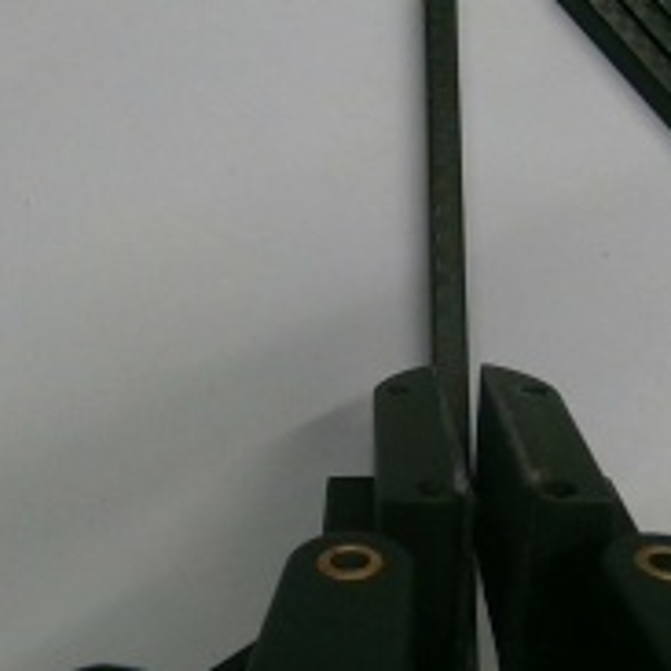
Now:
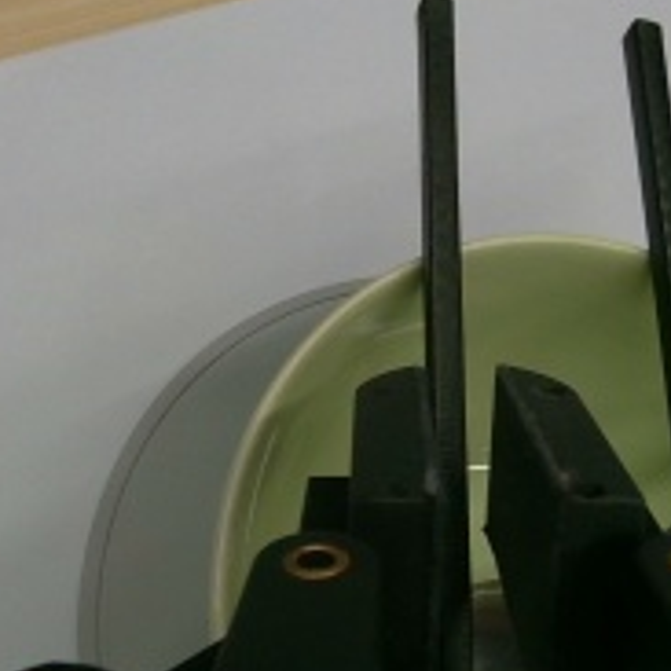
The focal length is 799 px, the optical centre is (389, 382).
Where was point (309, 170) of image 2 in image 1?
out of view
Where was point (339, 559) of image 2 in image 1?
on the gripper
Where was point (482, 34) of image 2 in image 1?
out of view
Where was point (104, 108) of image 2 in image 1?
out of view
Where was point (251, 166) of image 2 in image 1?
out of view
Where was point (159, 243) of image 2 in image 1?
out of view
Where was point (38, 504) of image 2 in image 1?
out of view
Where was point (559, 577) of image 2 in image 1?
on the gripper
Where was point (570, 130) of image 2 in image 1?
out of view
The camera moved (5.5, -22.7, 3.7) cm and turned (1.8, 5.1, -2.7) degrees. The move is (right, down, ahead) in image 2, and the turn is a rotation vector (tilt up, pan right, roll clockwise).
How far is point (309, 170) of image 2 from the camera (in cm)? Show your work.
In image 1: out of view, so can't triangulate
Estimated depth ≈ 22.1 cm
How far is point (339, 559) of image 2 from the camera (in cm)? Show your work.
In image 1: it moves with the camera, so can't triangulate
Estimated depth ≈ 7.0 cm
